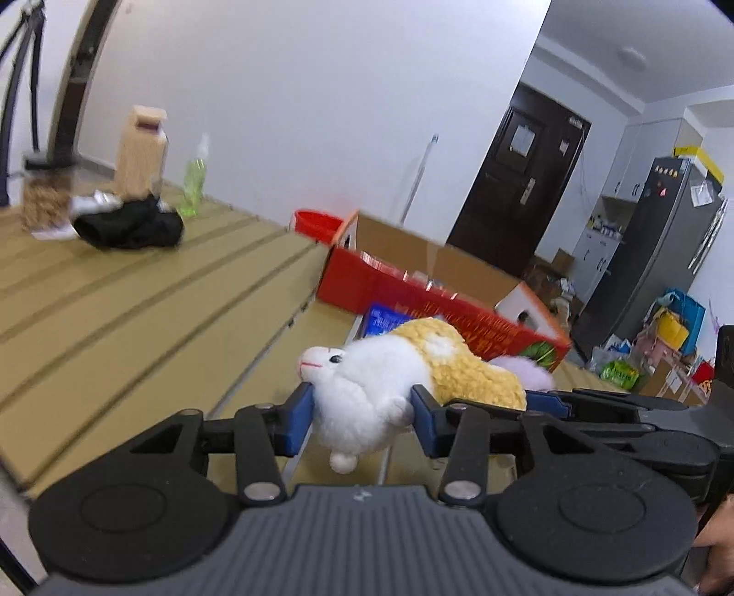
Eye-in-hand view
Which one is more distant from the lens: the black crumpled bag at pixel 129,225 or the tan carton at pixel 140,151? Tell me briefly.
The farther one is the tan carton.
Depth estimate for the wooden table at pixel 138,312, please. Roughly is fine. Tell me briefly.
It's about 25 centimetres away.
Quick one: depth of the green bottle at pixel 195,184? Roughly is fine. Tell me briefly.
The green bottle at pixel 195,184 sits about 46 centimetres away.
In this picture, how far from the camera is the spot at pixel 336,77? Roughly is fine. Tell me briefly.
The spot at pixel 336,77 sits about 136 centimetres away.
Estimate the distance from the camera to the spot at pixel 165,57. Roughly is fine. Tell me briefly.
Maybe 145 centimetres.
